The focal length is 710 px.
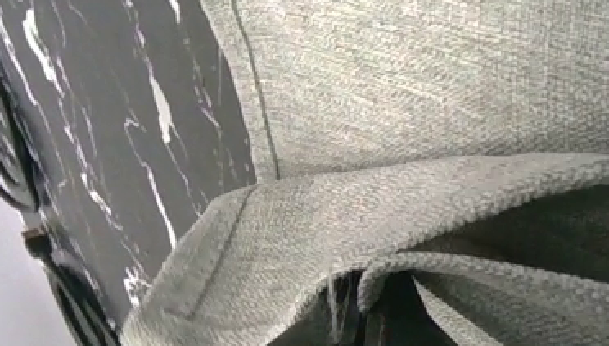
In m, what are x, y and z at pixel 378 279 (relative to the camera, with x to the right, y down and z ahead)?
(0.014, 0.019, 0.126)

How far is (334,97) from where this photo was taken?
0.556ft

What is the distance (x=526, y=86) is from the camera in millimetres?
122

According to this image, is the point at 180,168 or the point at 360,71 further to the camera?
the point at 180,168

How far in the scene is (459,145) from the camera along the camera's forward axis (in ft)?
0.469

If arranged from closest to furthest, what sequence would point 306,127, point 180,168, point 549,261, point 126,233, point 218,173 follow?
point 549,261 → point 306,127 → point 218,173 → point 180,168 → point 126,233

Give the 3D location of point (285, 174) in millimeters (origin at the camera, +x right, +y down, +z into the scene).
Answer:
(-5, 1, 202)

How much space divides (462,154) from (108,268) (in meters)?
0.342

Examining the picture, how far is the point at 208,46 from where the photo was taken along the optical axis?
213 millimetres

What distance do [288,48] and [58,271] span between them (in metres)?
0.424

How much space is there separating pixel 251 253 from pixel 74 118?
0.211 metres

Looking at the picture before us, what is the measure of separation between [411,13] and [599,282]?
0.204ft

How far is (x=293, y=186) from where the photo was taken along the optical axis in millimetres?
184

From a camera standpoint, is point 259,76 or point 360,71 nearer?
point 360,71

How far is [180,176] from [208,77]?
0.067 m

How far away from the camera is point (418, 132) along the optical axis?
0.496 ft

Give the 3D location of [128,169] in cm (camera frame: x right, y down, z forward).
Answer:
(-7.6, -0.1, 32.8)

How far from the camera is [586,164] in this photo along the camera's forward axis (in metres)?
0.110

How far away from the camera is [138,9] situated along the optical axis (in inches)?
9.56

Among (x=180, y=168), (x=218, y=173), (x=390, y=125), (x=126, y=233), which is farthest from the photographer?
(x=126, y=233)

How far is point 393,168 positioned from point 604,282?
55 mm

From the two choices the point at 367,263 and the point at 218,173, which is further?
the point at 218,173

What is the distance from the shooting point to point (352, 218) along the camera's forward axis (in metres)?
0.158
